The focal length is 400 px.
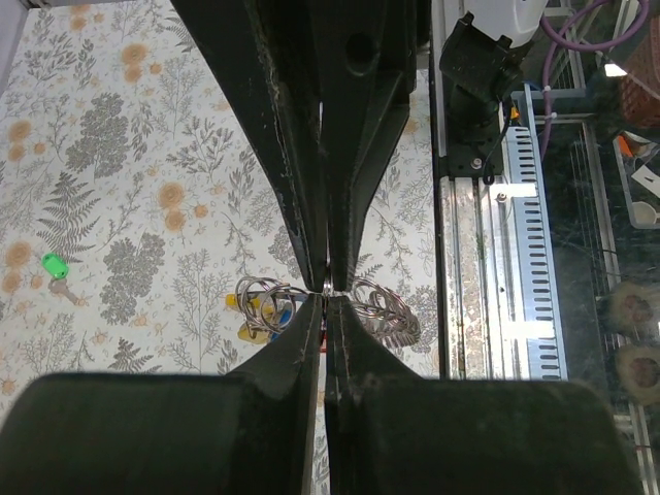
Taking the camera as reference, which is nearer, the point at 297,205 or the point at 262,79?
the point at 262,79

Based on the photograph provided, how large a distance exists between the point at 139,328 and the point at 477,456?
0.561m

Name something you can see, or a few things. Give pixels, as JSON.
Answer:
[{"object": "keyring", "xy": [251, 291]}]

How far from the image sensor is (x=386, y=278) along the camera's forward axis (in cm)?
50.1

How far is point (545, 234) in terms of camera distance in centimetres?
49.4

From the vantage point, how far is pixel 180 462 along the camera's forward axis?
2.9 cm

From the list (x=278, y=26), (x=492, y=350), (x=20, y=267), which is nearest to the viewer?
(x=278, y=26)

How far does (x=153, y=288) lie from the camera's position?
53.3cm

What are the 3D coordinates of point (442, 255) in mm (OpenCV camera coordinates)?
(139, 3, 504)

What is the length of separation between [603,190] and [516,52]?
0.724ft

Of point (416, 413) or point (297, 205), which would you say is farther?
point (297, 205)

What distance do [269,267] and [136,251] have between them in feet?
0.632

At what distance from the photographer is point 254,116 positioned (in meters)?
0.111

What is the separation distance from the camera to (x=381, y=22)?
0.304 feet

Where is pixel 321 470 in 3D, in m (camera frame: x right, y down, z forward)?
(-0.013, 0.243, 0.445)

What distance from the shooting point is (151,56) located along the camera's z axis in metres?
0.654

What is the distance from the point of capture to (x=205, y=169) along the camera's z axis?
57.7cm

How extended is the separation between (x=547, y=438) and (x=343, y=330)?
0.246ft
